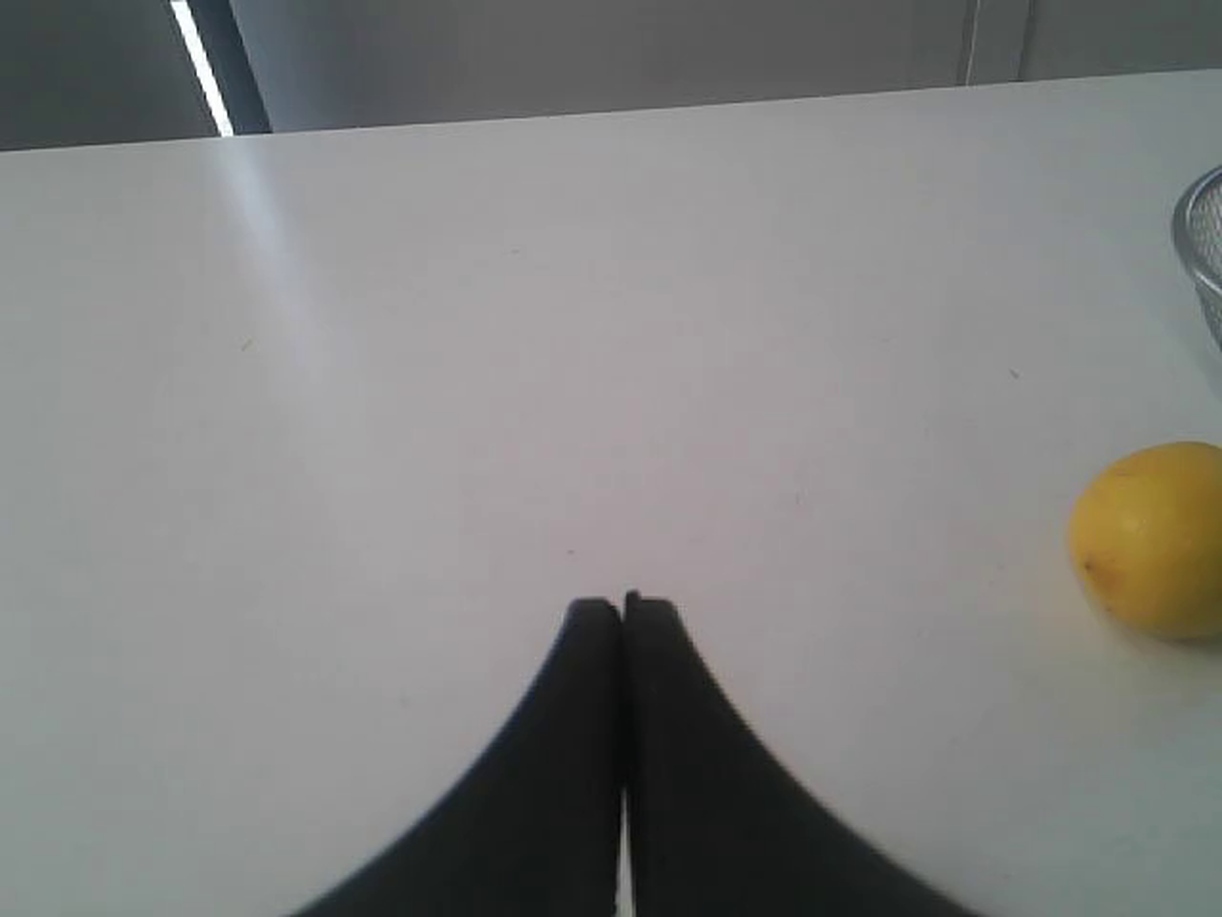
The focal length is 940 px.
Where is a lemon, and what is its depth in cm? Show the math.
Position in the image: (1148, 516)
Endpoints: (1145, 449), (1145, 631)
Span in pixels = 631 − 449 = 182 px
Physical span ≈ 5.4 cm
Depth = focal length × physical span ÷ span in pixels = 940 × 5.4 ÷ 182 = 27.9 cm
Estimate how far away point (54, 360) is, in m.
0.48
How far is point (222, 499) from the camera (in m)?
0.38
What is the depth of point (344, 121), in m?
0.95
